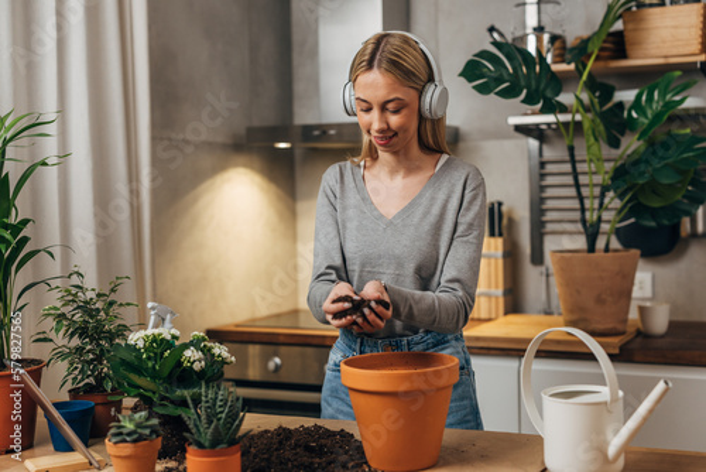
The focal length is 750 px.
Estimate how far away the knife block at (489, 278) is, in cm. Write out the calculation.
Edges: (504, 236), (490, 320)
Physical span ≈ 31.7 cm
Apparent span = √((504 - 490)² + (320 - 236)²) = 85 px
Depth = focal length × physical span / apparent span = 750 × 31.7 / 85 = 279.7 cm
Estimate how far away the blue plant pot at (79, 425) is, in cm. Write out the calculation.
Edges: (69, 400), (69, 451)
Physical span ≈ 8.4 cm
Apparent span = 451 - 400 = 51 px
Depth = focal length × physical span / apparent span = 750 × 8.4 / 51 = 123.5 cm
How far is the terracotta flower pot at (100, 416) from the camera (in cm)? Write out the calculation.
Edges: (69, 397), (123, 397)
Physical span ≈ 9.5 cm
Apparent span = 123 - 69 = 54 px
Depth = focal length × physical span / apparent span = 750 × 9.5 / 54 = 131.9 cm
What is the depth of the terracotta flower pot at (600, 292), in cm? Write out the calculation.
Edges: (549, 256), (640, 256)
Physical span ≈ 27.3 cm
Apparent span = 640 - 549 = 91 px
Depth = focal length × physical span / apparent span = 750 × 27.3 / 91 = 225.0 cm
